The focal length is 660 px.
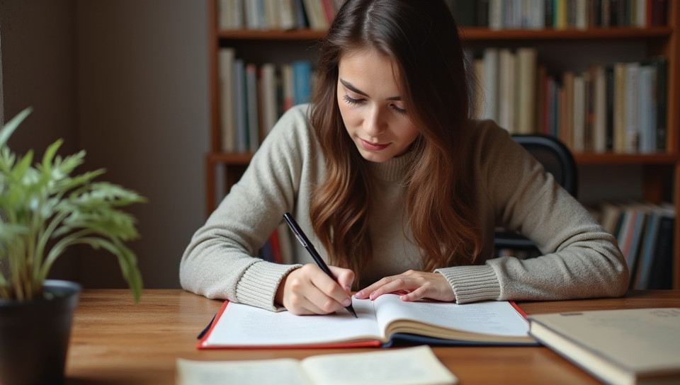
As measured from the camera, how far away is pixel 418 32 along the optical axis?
1.19m

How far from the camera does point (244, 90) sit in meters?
2.22

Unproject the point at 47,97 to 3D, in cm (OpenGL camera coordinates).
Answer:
(-83, 27, -189)

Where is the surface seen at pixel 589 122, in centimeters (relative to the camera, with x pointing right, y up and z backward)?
(86, 24, -227)

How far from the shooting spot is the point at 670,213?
87.4 inches

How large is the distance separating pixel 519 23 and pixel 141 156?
1.38m

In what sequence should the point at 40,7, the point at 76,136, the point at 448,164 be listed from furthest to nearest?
the point at 76,136 > the point at 40,7 > the point at 448,164

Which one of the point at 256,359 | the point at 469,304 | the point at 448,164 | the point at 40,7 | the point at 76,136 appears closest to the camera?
the point at 256,359

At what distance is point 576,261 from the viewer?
122cm

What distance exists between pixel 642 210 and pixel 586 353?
1658mm

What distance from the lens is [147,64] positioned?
2.32 m

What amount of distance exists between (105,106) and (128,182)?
0.27 meters

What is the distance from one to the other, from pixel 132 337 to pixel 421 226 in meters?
0.64

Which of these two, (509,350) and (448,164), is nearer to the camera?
(509,350)

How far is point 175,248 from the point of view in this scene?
2.40 metres

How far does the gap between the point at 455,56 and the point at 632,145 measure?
1257 mm

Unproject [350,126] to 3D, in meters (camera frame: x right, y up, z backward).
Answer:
(0.02, 0.13, -1.28)

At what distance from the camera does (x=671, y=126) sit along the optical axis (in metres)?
2.17

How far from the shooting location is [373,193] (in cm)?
145

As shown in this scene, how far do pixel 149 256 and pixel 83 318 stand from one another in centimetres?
141

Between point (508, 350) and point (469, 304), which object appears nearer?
point (508, 350)

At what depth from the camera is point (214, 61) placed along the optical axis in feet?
7.09

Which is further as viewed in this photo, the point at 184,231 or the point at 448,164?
the point at 184,231
